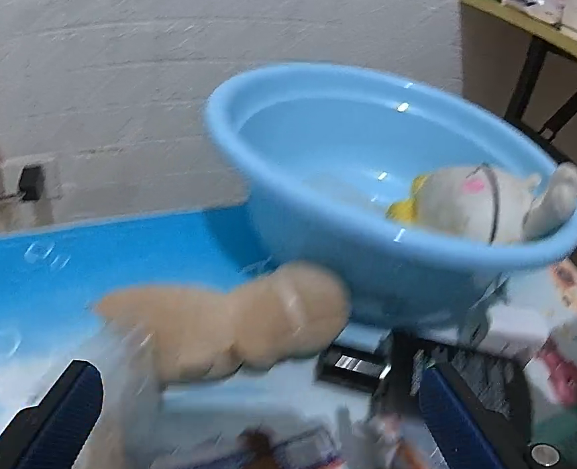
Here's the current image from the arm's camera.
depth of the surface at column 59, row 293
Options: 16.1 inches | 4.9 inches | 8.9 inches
8.9 inches
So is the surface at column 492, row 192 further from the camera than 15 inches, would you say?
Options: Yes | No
No
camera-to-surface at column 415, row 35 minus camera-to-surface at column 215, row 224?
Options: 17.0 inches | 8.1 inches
17.0 inches
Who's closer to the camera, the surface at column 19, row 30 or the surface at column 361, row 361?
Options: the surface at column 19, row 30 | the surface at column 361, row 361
the surface at column 361, row 361
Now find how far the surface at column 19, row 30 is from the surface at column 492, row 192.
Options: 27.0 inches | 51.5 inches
27.0 inches
